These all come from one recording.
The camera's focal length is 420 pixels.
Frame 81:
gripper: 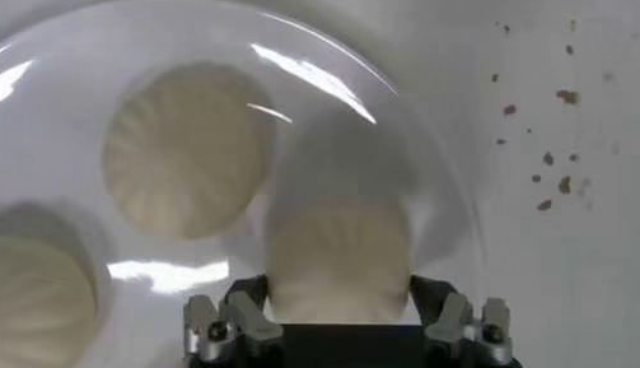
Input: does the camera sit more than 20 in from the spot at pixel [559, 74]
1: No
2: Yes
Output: 1
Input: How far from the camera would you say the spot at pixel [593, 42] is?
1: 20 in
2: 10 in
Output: 2
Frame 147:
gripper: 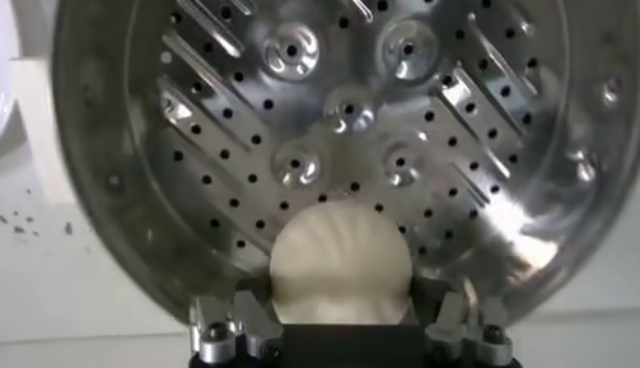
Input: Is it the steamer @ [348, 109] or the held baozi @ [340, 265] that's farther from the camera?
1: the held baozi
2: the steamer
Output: 2
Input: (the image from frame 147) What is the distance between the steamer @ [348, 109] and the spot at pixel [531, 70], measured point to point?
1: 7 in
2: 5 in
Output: 2
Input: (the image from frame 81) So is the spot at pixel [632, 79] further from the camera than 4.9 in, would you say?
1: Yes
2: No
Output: 1
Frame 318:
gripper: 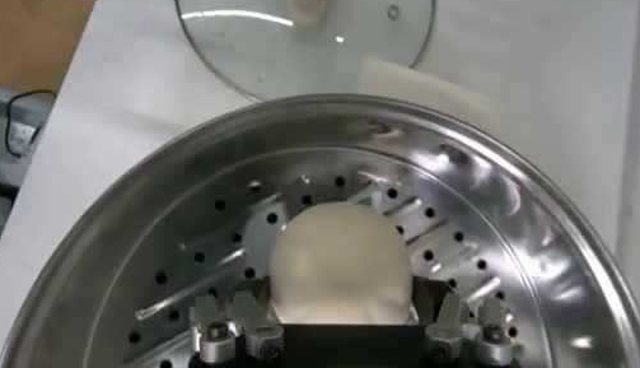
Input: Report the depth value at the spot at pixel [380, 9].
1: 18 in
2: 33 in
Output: 1
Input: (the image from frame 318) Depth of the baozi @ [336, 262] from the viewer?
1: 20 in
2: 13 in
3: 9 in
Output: 3
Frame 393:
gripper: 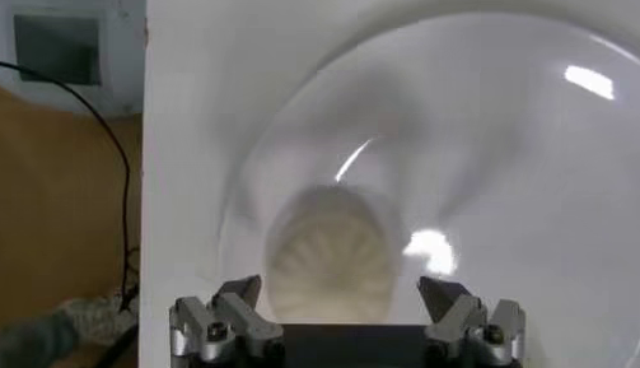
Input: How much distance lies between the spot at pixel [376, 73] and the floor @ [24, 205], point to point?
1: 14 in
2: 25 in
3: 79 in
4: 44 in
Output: 4
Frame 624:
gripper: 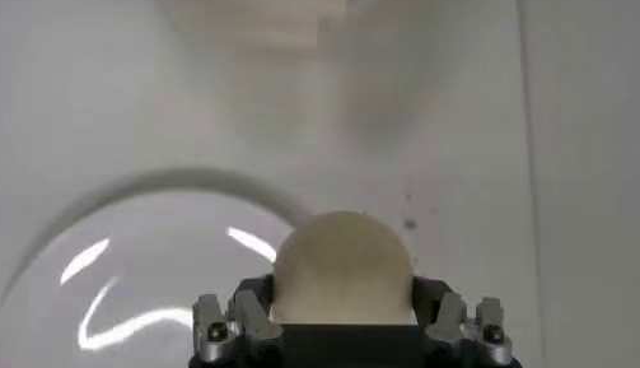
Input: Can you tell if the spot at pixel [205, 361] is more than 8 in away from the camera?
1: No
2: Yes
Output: 1
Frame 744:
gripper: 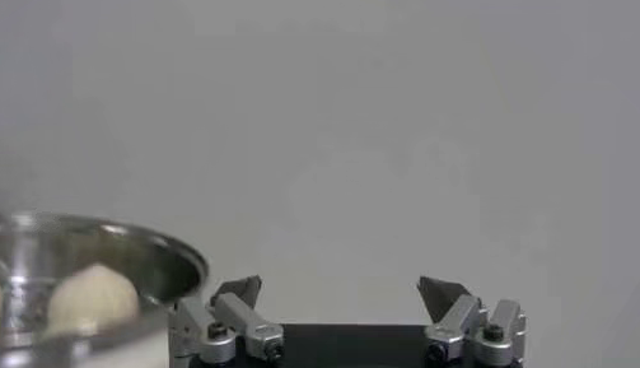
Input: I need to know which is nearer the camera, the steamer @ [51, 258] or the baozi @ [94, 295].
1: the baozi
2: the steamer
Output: 1
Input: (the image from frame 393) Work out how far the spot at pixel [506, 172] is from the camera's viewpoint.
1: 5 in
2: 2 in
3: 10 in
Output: 3
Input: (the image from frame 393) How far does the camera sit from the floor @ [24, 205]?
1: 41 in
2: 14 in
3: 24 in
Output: 1
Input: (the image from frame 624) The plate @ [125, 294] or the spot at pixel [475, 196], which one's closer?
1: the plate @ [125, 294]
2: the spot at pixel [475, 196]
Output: 1
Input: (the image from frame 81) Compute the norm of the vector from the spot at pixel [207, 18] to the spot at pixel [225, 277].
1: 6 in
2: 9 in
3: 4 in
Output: 1
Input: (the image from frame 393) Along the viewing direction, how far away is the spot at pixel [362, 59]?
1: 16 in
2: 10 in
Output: 2
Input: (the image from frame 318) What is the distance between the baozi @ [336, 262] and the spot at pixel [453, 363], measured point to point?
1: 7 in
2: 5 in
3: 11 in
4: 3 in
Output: 4
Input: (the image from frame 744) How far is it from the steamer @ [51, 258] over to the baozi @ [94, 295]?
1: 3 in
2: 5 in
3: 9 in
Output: 2
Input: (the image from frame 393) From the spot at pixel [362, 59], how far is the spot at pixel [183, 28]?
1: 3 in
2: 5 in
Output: 2
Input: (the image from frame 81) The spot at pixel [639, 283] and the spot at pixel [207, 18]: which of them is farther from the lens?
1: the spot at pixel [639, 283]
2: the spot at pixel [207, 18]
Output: 1
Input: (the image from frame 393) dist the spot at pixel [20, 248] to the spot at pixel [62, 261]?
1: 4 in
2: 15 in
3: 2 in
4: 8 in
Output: 1
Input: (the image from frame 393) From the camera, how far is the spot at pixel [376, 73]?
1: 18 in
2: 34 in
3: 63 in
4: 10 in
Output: 4
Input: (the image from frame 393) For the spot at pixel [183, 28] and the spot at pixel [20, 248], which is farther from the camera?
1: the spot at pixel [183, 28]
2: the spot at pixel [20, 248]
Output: 2
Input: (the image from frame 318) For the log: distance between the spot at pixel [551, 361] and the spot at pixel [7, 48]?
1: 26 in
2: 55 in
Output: 2
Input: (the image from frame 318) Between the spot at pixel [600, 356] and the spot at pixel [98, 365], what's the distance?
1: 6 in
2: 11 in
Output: 2
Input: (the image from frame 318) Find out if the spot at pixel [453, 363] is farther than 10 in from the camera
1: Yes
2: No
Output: 2
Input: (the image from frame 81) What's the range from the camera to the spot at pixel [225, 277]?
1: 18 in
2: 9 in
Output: 2
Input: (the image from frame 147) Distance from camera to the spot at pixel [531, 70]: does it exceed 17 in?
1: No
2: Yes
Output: 1
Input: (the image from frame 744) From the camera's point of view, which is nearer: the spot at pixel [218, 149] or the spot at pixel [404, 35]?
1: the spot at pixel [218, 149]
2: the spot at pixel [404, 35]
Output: 2
